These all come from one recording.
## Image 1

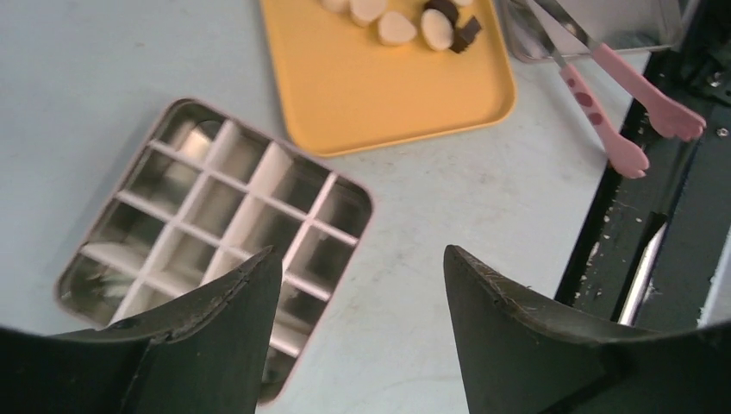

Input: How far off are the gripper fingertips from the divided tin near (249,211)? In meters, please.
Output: approx. 0.172 m
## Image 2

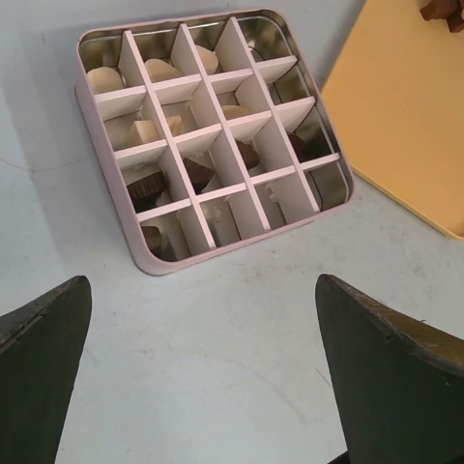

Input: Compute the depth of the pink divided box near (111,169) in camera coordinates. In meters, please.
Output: approx. 0.301 m
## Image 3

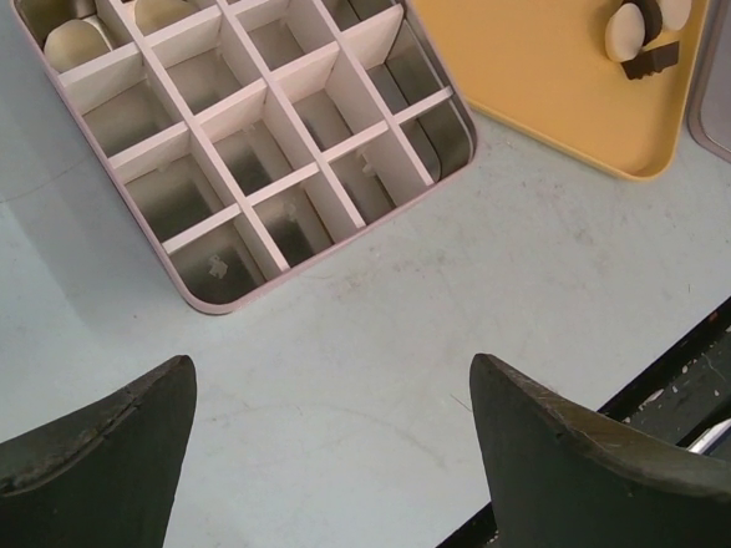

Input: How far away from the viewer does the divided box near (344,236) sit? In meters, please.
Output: approx. 0.299 m
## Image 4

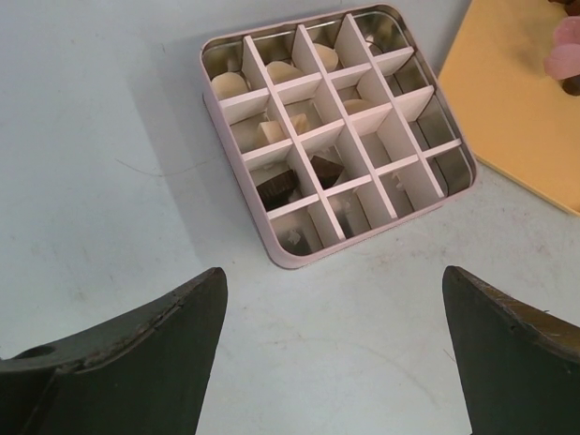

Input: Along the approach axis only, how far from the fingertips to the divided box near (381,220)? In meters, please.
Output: approx. 0.131 m
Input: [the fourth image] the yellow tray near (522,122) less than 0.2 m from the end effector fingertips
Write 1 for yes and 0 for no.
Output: 0
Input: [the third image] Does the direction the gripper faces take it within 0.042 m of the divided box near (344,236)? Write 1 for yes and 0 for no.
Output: 0
